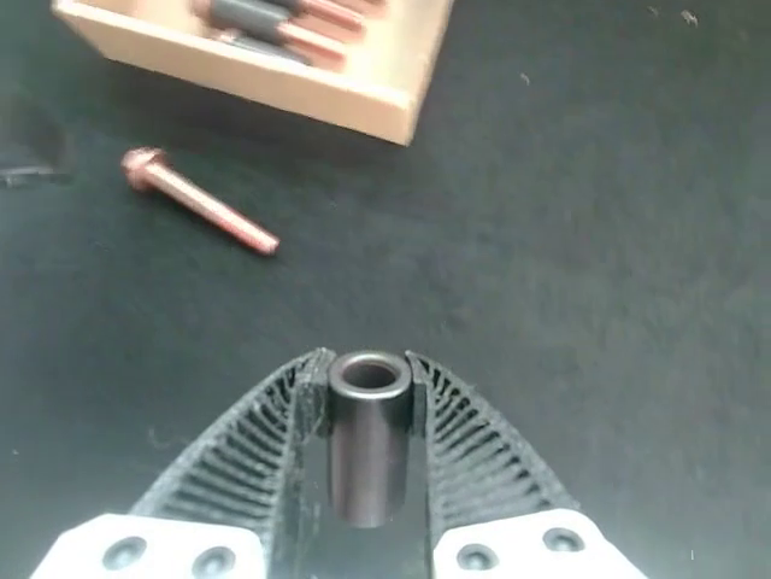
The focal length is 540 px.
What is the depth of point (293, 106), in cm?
25.9
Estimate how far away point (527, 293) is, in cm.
25.2
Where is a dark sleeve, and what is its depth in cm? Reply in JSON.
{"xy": [368, 448], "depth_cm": 12.2}
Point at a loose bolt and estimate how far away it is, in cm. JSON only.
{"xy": [199, 200], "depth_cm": 24.8}
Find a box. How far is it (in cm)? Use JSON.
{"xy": [363, 109], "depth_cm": 23.8}
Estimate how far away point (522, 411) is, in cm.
24.5
